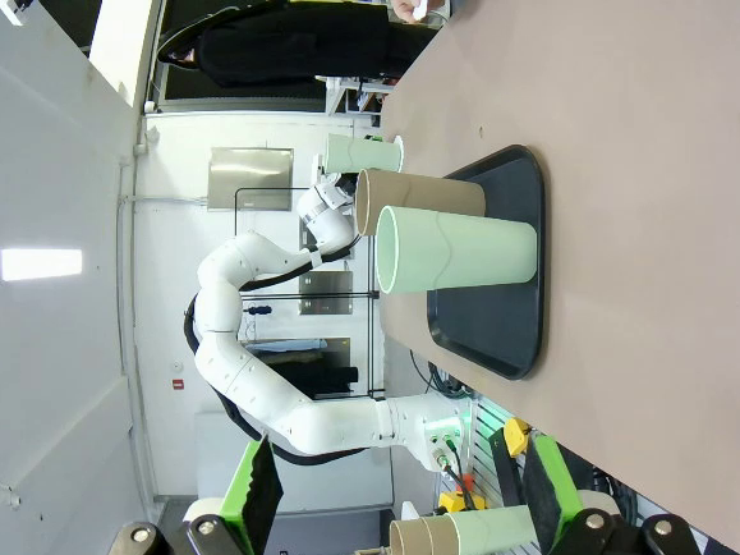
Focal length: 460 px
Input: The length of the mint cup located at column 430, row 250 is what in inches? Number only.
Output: 6.7
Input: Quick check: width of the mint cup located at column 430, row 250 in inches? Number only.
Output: 2.8
